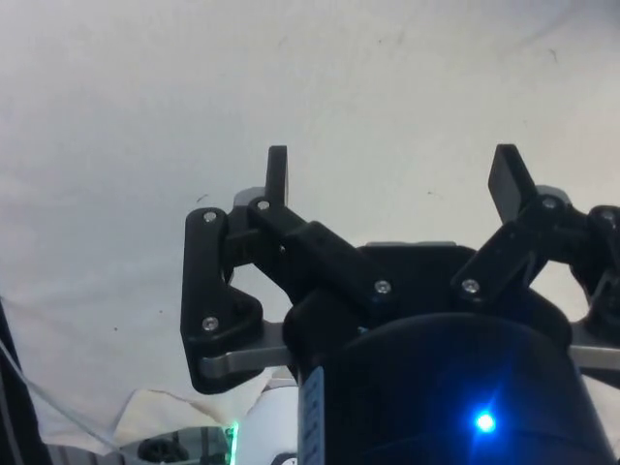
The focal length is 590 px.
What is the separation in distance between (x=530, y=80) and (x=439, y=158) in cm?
10.2

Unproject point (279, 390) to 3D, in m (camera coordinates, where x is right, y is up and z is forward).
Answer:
(-0.041, -0.184, 0.735)

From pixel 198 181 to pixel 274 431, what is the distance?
35.1 centimetres

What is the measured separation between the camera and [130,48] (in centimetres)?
50.2

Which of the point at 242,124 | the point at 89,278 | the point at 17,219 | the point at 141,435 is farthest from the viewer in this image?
the point at 141,435

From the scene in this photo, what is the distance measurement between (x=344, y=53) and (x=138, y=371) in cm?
47.1

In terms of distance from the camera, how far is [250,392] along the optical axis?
0.732 metres

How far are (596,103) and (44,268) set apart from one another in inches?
22.77

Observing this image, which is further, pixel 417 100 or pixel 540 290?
pixel 540 290

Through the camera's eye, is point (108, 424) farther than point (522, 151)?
Yes

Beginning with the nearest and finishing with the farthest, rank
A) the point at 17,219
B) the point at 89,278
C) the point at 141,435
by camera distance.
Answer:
the point at 17,219, the point at 89,278, the point at 141,435

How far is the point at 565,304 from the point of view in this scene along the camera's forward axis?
0.673 meters

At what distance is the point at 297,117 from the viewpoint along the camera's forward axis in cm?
53.7

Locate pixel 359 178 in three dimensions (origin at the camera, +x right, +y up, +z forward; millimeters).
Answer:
(47, 63, 575)

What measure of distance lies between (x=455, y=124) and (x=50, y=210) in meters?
0.408

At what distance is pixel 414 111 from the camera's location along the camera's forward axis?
20.99 inches

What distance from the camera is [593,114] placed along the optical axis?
534mm

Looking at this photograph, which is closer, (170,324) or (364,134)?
(364,134)

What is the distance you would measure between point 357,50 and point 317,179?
130mm

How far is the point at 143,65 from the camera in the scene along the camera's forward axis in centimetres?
51.0

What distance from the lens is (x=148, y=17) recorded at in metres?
0.487

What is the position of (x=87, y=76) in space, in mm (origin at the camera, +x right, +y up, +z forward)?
(-195, 145, 516)

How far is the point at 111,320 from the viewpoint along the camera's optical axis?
0.692 meters
